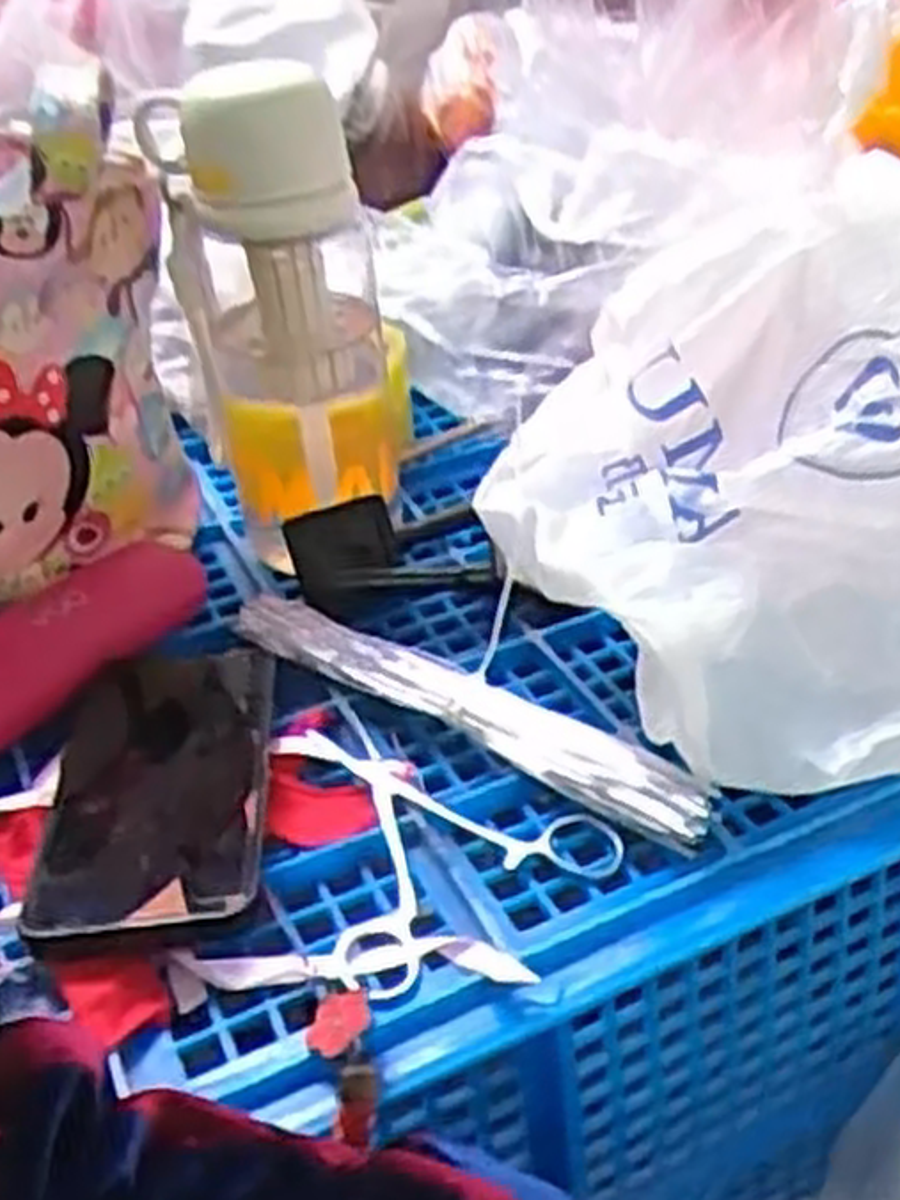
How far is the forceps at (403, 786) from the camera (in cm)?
54.2
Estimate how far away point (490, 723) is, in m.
0.559
